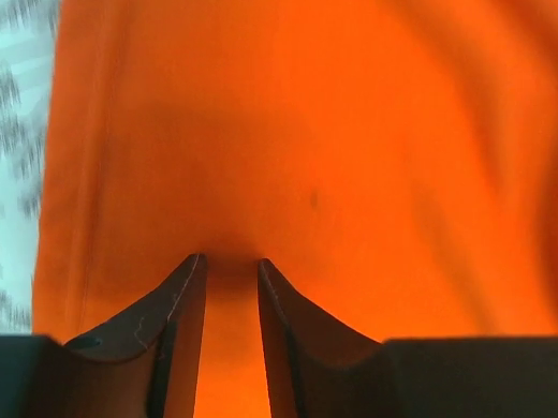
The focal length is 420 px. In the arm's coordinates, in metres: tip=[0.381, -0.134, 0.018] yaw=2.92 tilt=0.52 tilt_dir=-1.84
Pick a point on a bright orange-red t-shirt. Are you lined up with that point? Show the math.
Bright orange-red t-shirt: pixel (355, 120)
Going straight down, the gripper lands at: (227, 262)
Error right in the picture ≈ 0.040 m
Error up in the picture ≈ 0.050 m
Picture right, in the arm's axes = (cos(yaw), sin(yaw)) = (cos(2.92), sin(2.92)) = (-0.976, 0.220)
Picture up, in the arm's axes = (-sin(yaw), cos(yaw)) = (-0.220, -0.976)
Move = error right * picture right + error up * picture up = 0.040 * (-0.976, 0.220) + 0.050 * (-0.220, -0.976) = (-0.050, -0.040) m
New position = tip + move = (0.381, -0.134) + (-0.050, -0.040) = (0.331, -0.174) m
Distance to move = sqrt((-0.050)^2 + (-0.040)^2) = 0.064 m
Lined up (within 0.02 m)? 0.064 >= 0.02, so no
